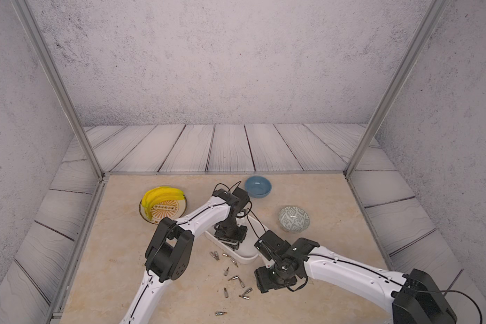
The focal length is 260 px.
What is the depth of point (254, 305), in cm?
84.9
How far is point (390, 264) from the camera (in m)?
0.986
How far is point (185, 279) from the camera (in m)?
0.906
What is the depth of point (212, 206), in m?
0.703
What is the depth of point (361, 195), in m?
1.197
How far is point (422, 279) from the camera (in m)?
0.450
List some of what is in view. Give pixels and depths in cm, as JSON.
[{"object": "silver bit cluster", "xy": [233, 261], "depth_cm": 93.9}, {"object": "yellow banana bunch", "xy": [152, 196], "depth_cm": 107.5}, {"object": "blue ceramic bowl", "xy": [257, 186], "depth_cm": 116.2}]
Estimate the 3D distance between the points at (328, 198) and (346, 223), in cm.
13.7
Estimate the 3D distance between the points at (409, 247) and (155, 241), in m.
0.865
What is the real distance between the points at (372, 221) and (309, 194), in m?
0.278
